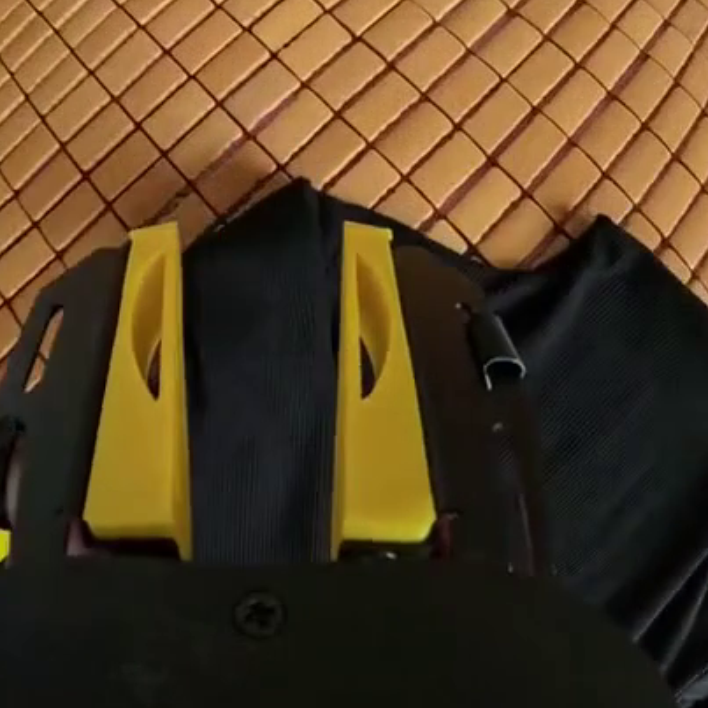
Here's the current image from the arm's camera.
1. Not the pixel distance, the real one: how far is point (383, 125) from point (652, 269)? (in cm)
14.9 centimetres
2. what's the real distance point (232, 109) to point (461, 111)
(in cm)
11.7 centimetres
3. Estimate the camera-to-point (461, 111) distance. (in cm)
22.7 centimetres
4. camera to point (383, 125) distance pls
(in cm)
22.6 centimetres
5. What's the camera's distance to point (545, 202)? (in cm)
23.0 centimetres
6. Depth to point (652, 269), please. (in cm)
21.7 centimetres
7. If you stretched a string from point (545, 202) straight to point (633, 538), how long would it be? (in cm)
17.2 centimetres
